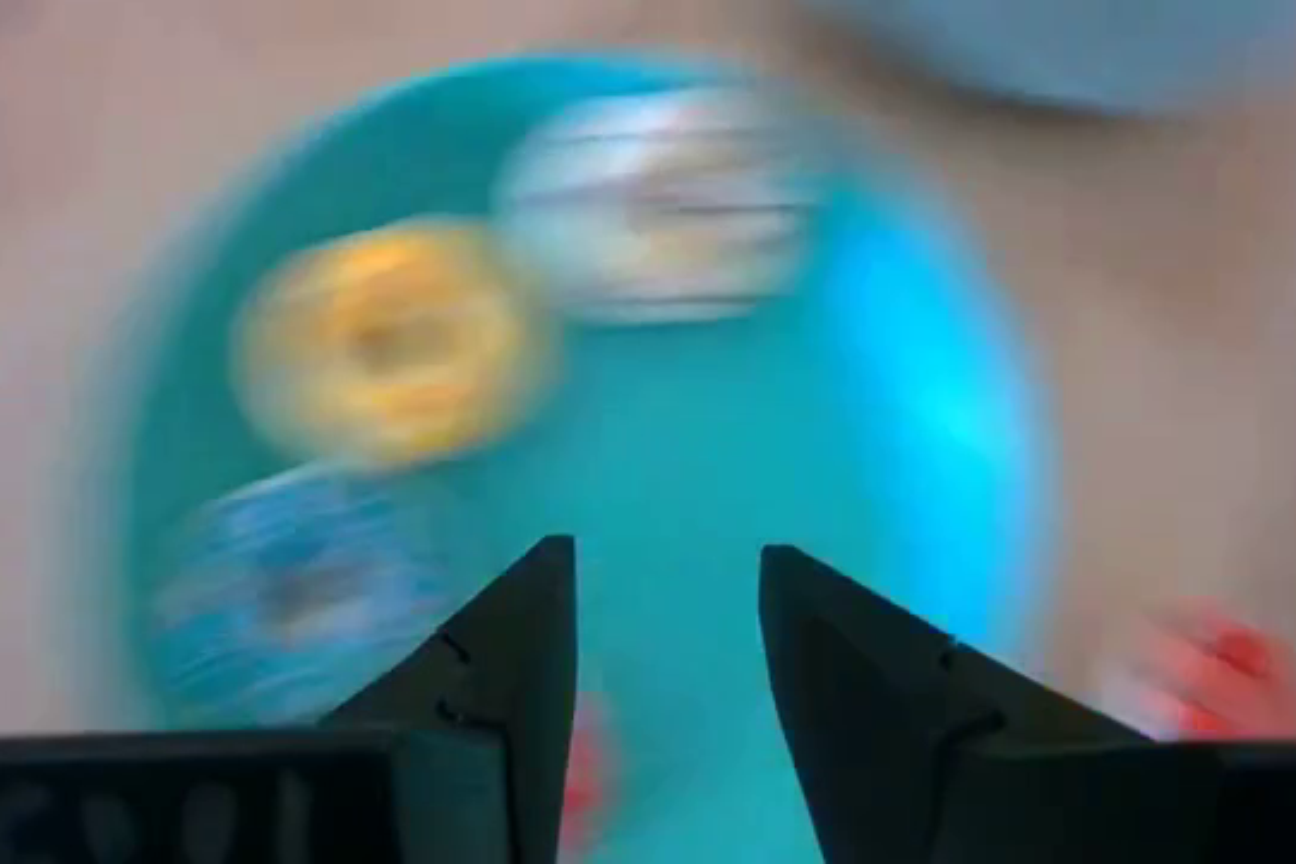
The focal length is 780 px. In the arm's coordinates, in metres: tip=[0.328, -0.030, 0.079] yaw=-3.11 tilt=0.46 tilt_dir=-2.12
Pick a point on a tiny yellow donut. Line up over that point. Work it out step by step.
Tiny yellow donut: pixel (387, 339)
Where the gripper would land: (550, 523)
Offset right in the picture: about -0.042 m
Offset up in the picture: about 0.045 m
Picture right, in the arm's axes = (cos(yaw), sin(yaw)) = (cos(-3.11), sin(-3.11)) = (-1.000, -0.032)
Picture up, in the arm's axes = (-sin(yaw), cos(yaw)) = (0.032, -1.000)
Move = offset right * picture right + offset up * picture up = -0.042 * (-1.000, -0.032) + 0.045 * (0.032, -1.000) = (0.043, -0.044) m
Goal = tip + move = (0.328, -0.030) + (0.043, -0.044) = (0.371, -0.074) m
Length of the move = sqrt(0.043^2 + (-0.044)^2) = 0.062 m
Already lined up (within 0.02 m)? 0.062 >= 0.02, so no
